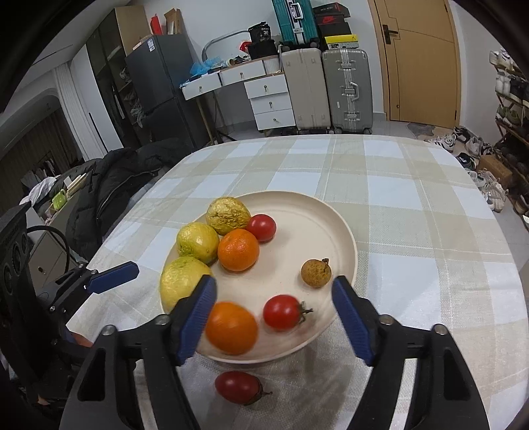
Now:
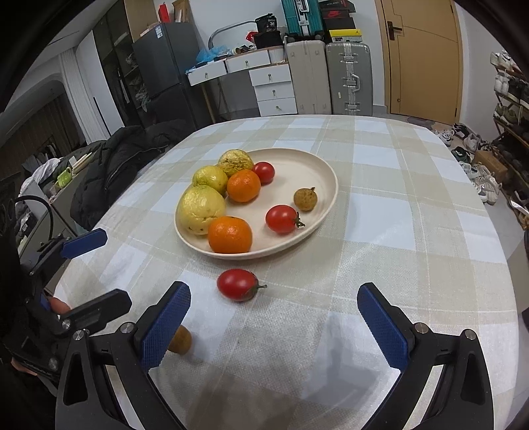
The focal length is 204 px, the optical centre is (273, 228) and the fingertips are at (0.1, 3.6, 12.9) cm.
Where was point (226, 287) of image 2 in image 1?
[226, 391]
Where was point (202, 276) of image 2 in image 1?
[198, 366]
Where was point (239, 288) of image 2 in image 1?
[241, 393]
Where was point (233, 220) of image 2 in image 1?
[227, 308]
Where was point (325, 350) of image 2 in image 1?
out of view
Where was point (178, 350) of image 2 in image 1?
out of view
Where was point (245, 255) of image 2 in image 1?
[243, 364]
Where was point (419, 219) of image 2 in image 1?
[446, 284]
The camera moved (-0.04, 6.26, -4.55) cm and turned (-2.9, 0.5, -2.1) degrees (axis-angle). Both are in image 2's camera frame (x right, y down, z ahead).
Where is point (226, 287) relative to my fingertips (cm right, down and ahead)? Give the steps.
Same point in image 1: (226, 391)
Lens distortion: too large to triangulate
Estimated depth ≈ 15.2 cm
Right of the camera ≈ -3.7 cm
Down from the camera ≈ 4.6 cm
Offset = (right, down, depth) - fingertips = (-3.7, 4.6, 15.2) - (0.1, 3.6, 12.9) = (-3.8, 1.0, 2.3) cm
Between the fingers? no
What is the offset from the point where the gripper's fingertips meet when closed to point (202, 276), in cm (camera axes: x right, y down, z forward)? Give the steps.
Same point in image 1: (198, 366)
Lens distortion: too large to triangulate
Estimated depth ≈ 18.9 cm
Right of the camera ≈ -7.0 cm
Down from the camera ≈ 4.7 cm
Offset = (right, down, depth) - fingertips = (-7.0, 4.7, 18.9) - (0.1, 3.6, 12.9) = (-7.1, 1.1, 6.0) cm
Between the fingers? no
